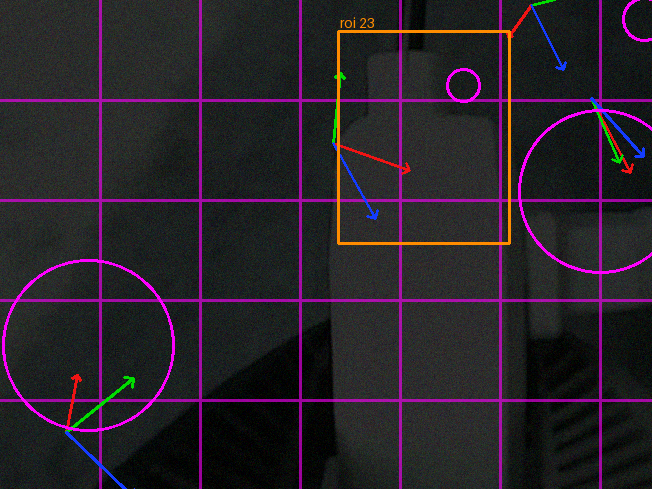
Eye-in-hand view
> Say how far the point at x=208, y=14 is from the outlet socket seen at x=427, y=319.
Around 7.7 cm
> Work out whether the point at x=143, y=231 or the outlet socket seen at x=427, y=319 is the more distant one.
The point at x=143, y=231
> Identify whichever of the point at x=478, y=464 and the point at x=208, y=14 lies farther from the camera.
The point at x=208, y=14
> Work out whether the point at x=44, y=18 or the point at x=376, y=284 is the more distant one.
The point at x=44, y=18
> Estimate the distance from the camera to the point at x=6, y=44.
Around 16.8 cm
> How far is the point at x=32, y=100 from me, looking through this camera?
Around 16.9 cm
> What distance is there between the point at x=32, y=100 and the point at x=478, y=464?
Around 11.0 cm
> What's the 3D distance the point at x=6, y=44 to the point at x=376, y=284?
Around 10.0 cm
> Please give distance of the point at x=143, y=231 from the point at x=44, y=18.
Around 4.2 cm
